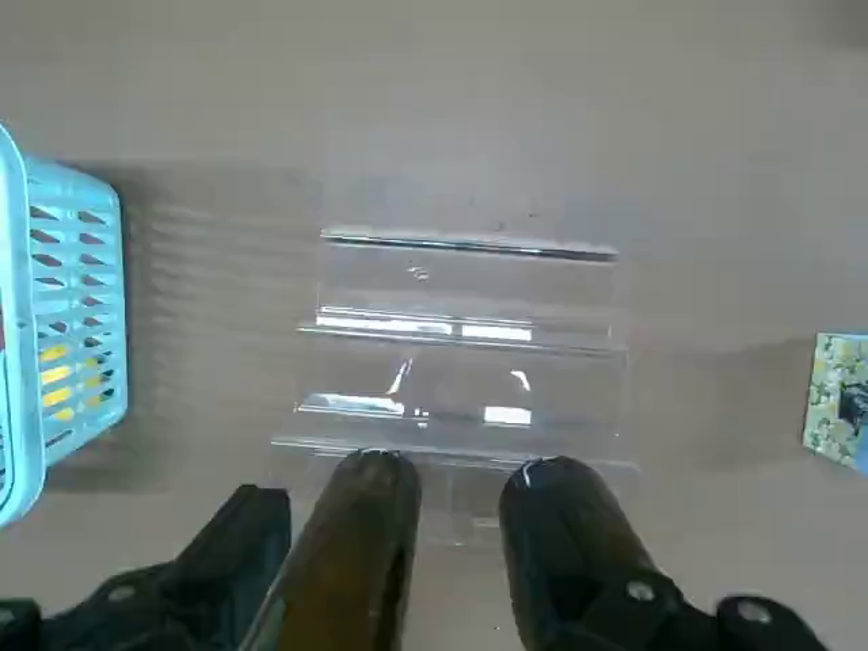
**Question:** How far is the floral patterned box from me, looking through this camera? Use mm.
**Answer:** 503mm

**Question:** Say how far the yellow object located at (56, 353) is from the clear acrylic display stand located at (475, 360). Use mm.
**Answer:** 373mm

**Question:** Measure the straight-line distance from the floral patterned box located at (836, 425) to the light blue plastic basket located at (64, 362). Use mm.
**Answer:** 710mm

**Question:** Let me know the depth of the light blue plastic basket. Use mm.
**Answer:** 444mm

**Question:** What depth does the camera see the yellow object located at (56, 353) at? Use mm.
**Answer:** 433mm

